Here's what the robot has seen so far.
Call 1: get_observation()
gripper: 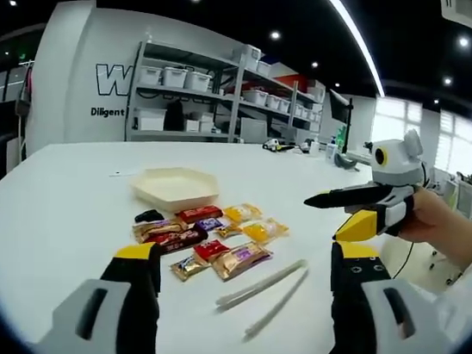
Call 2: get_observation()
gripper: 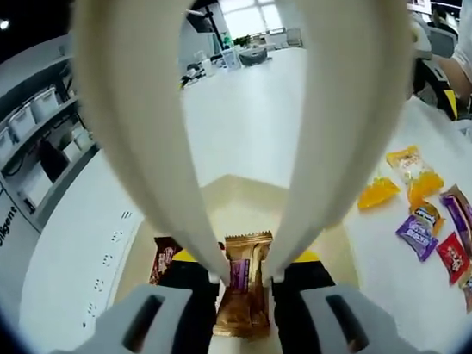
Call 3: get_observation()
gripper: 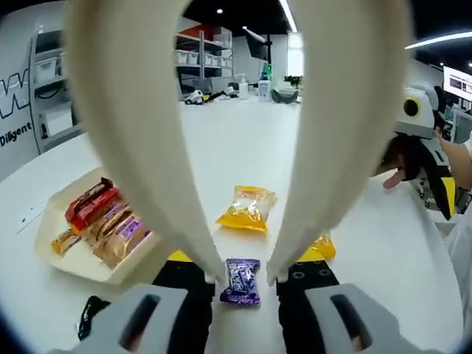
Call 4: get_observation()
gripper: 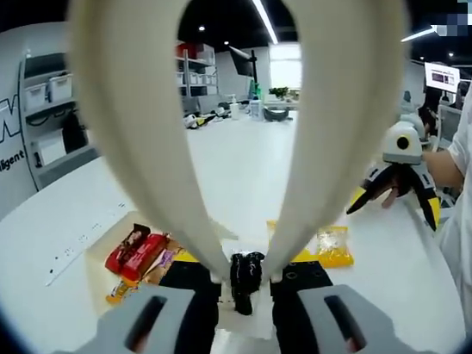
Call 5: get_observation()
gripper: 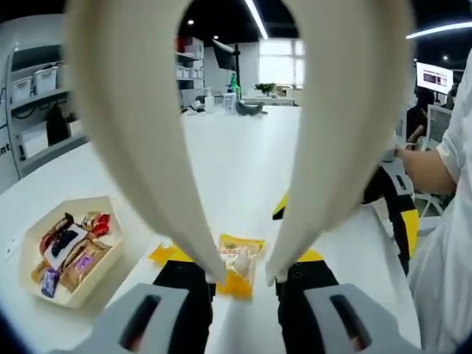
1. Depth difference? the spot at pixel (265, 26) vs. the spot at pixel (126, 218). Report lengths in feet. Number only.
10.2
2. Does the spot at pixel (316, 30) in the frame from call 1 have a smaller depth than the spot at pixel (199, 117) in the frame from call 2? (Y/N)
N
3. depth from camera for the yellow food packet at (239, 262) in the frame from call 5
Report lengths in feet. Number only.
0.5
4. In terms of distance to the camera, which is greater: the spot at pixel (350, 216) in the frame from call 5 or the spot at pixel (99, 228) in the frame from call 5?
spot at pixel (350, 216) in the frame from call 5
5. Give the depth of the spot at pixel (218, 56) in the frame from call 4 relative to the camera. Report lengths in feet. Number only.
13.2
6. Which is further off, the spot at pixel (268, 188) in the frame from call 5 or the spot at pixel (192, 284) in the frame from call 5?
spot at pixel (268, 188) in the frame from call 5
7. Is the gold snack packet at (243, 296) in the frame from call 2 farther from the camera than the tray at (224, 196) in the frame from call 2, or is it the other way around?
tray
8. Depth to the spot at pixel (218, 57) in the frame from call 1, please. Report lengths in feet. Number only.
7.2
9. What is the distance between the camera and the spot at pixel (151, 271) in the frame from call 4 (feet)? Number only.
0.6
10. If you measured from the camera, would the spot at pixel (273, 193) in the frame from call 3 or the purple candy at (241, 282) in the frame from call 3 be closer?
purple candy at (241, 282) in the frame from call 3
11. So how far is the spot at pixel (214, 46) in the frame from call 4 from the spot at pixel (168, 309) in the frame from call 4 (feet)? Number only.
17.6
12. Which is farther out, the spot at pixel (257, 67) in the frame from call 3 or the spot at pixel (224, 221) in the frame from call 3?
spot at pixel (257, 67) in the frame from call 3
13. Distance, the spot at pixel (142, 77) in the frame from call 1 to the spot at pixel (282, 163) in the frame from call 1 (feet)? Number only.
6.3
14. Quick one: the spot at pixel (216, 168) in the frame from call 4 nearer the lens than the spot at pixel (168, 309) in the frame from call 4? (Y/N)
N
